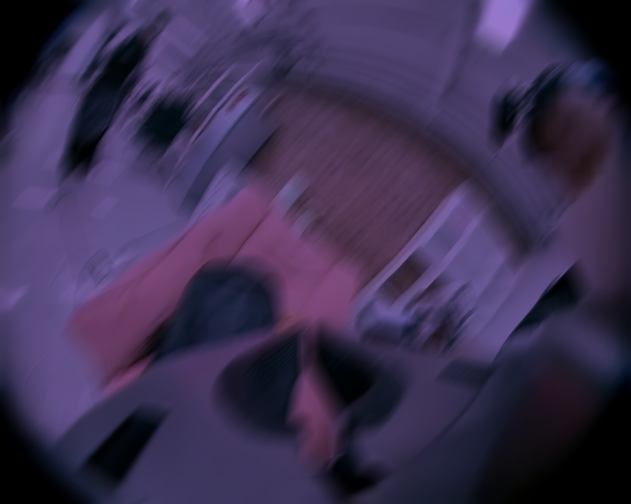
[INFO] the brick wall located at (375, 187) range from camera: 1.3 m
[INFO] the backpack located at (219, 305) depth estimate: 0.3 m
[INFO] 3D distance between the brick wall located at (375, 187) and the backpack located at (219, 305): 1.5 m
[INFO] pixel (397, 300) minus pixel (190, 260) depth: 0.8 m
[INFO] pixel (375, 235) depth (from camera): 1.3 m
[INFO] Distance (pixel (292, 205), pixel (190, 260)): 1.3 m
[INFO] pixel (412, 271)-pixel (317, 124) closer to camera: pixel (412, 271)
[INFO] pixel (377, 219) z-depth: 1.3 m
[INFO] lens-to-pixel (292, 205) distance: 1.5 m
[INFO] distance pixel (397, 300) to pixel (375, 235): 0.6 m
